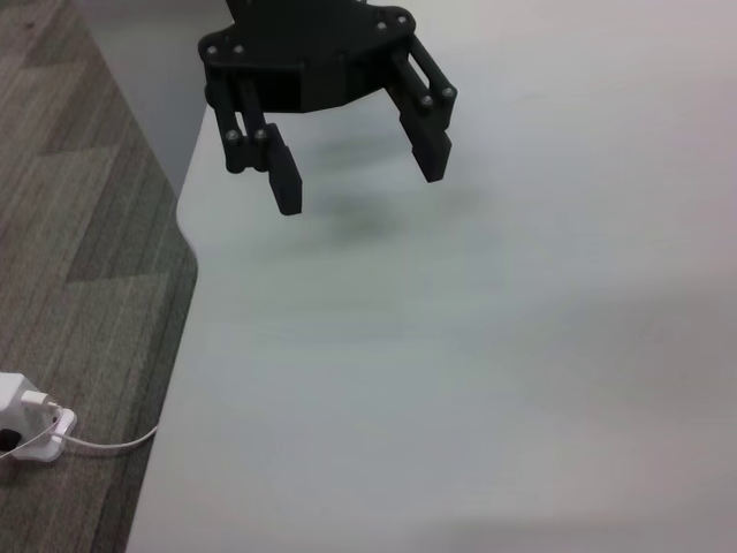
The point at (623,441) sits 268 mm from the camera.
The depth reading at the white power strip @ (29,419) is 1183 mm.
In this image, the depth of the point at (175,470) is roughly 293 mm.
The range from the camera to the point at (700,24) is 442 mm.
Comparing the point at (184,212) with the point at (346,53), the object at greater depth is the point at (184,212).
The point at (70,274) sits 1527 mm from the camera.
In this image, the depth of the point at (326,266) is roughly 357 mm.
